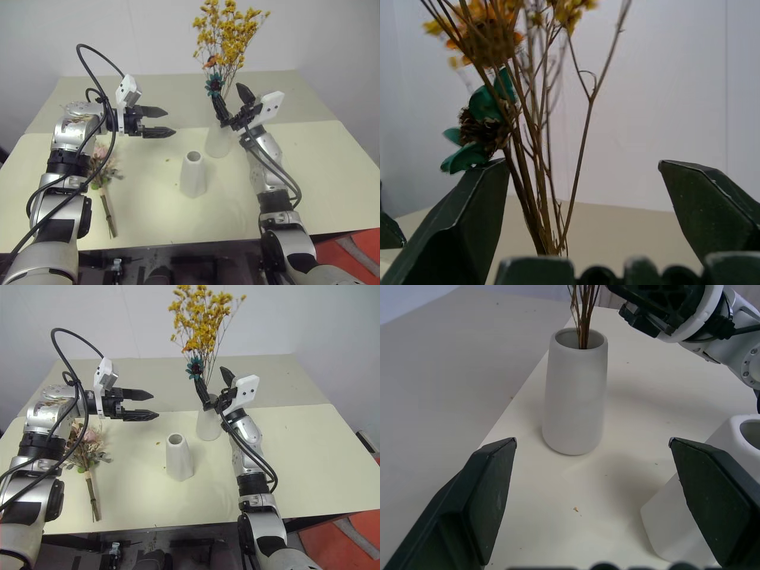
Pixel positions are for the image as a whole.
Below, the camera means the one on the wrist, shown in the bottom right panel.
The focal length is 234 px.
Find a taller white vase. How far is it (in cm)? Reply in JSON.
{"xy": [575, 392], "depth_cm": 24.0}
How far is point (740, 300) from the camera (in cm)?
19.7
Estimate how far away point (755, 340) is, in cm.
21.3
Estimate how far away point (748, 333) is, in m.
0.211
